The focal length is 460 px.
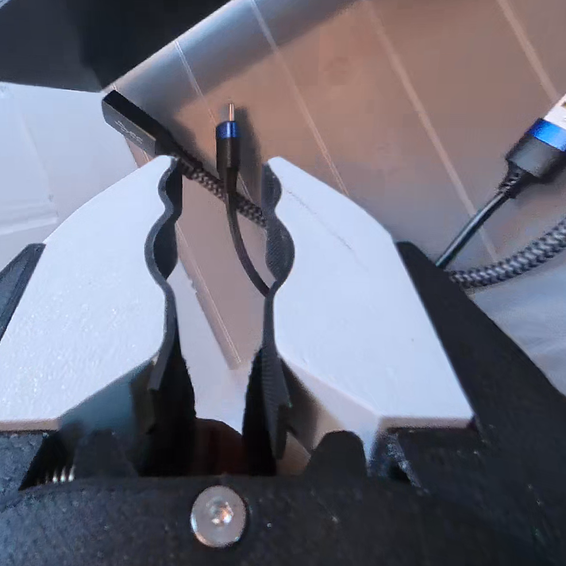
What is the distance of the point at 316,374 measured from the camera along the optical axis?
7.3cm

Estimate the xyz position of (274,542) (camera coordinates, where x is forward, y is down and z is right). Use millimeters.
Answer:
(54, 25, -2)

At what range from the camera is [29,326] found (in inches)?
2.90

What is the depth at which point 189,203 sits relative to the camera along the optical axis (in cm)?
18.4

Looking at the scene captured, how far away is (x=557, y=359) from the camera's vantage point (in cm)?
12.3

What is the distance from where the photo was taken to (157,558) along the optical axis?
51 millimetres

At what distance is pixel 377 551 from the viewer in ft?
0.18

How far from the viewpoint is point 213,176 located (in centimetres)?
17.0

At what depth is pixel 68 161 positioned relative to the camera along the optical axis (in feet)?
0.52

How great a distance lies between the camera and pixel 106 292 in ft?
0.26
